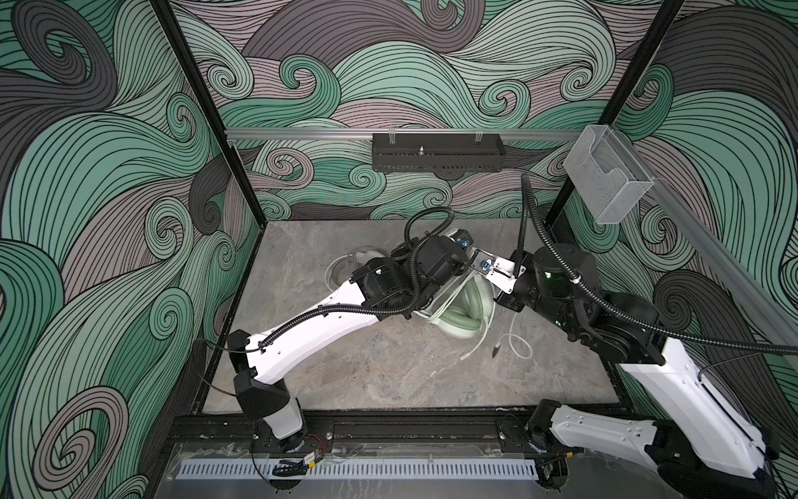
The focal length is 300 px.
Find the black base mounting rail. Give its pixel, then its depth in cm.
(331, 434), 74.5 cm
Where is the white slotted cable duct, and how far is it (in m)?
(508, 467), 0.712 m
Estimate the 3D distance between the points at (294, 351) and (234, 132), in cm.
84.5
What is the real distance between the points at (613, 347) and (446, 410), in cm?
56.1
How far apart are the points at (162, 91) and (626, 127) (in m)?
1.268
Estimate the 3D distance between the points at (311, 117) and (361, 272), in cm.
71.2
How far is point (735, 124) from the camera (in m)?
0.606
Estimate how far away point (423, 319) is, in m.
0.661
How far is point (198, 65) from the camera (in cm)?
83.9
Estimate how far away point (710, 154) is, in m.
0.657
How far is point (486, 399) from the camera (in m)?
0.809
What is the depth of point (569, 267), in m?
0.370
